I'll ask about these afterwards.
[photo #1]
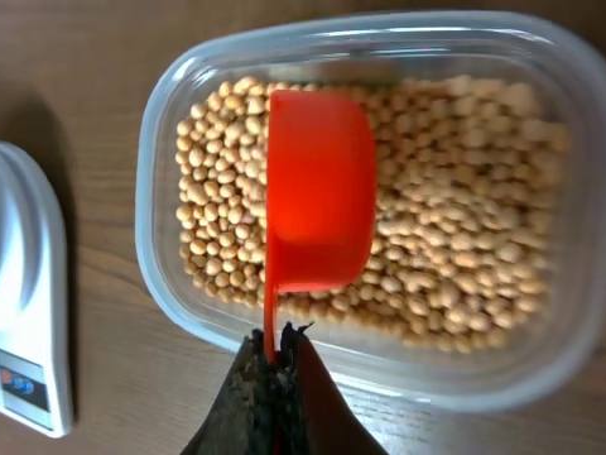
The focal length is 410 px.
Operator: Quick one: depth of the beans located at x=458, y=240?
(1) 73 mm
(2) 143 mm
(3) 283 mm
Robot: 2
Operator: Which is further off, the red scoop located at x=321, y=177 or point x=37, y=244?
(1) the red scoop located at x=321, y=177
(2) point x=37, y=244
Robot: 2
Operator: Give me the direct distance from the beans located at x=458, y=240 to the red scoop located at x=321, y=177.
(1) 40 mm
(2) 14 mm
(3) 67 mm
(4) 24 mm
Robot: 3
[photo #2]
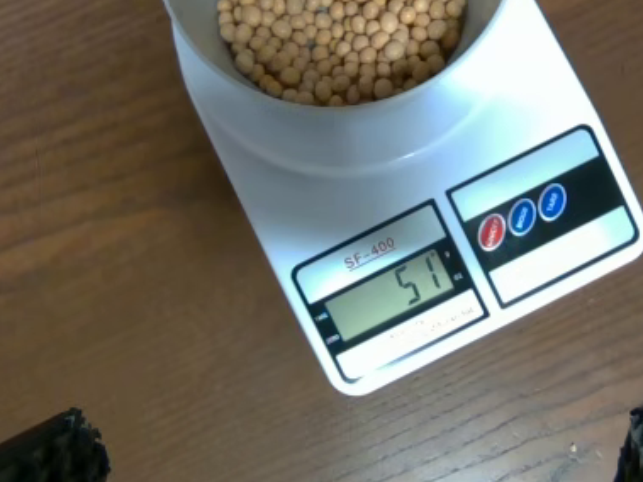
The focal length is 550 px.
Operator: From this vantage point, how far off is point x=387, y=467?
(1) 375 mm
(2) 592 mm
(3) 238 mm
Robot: 3
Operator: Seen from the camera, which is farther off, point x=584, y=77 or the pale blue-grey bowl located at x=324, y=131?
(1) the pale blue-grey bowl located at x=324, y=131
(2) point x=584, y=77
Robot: 2
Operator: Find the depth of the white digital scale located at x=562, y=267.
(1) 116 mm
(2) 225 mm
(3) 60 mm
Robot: 2
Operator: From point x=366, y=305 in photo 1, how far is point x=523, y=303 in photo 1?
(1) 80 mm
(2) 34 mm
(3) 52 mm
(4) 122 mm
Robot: 3
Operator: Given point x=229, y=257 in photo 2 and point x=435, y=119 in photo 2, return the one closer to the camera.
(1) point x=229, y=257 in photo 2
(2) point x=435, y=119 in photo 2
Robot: 2
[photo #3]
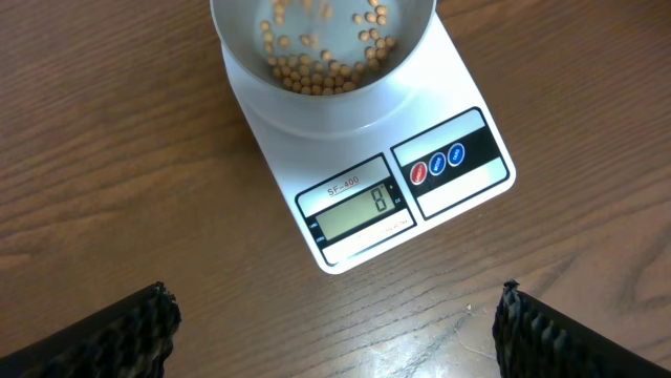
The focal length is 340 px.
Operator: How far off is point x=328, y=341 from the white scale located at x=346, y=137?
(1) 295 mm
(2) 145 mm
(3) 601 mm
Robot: 2
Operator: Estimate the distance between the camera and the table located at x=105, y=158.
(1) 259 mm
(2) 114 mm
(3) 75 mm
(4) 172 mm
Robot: 1
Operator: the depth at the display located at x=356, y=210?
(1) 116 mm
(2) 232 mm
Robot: 2
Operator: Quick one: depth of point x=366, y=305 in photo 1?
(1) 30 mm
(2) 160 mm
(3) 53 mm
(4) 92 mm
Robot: 2
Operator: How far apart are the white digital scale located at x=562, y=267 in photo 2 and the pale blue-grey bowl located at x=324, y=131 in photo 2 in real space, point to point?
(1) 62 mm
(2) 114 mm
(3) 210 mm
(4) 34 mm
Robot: 2
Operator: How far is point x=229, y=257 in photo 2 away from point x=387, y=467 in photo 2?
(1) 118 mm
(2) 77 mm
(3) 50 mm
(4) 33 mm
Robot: 1
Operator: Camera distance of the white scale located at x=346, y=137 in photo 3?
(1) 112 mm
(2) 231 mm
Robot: 2
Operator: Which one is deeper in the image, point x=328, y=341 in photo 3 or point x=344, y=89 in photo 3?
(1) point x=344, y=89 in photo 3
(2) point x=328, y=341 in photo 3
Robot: 2
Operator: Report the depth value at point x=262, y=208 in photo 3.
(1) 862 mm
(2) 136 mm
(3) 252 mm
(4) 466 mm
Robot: 3
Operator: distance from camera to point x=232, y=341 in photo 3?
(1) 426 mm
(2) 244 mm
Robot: 2
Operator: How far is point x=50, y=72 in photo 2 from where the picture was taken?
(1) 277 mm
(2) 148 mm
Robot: 1
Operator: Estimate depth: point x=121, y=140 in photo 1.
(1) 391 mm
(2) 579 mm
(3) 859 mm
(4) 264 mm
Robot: 4
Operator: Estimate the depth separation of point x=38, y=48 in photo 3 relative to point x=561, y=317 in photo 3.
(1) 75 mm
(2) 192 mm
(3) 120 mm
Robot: 2
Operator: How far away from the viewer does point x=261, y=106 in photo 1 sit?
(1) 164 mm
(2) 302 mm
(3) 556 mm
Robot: 1
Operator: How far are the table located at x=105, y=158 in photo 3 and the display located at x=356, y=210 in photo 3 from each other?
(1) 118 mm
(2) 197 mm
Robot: 2
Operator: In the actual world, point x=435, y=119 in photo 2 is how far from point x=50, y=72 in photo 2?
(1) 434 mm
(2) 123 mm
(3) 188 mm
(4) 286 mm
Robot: 3
